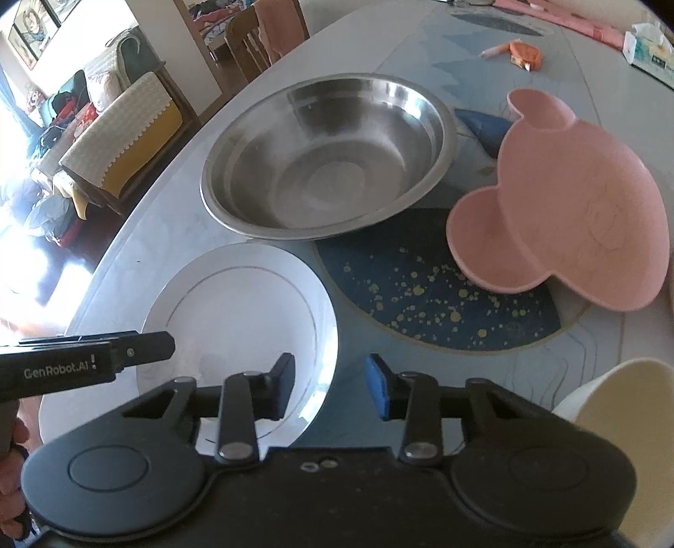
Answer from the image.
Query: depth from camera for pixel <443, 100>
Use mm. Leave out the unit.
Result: 280
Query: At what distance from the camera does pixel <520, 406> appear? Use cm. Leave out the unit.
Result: 7.0
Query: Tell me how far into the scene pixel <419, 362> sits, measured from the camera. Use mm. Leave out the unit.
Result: 178
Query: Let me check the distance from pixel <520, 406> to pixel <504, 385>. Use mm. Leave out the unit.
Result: 105
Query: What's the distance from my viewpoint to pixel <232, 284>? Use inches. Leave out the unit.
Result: 9.1
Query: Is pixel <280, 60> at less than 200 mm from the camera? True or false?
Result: false
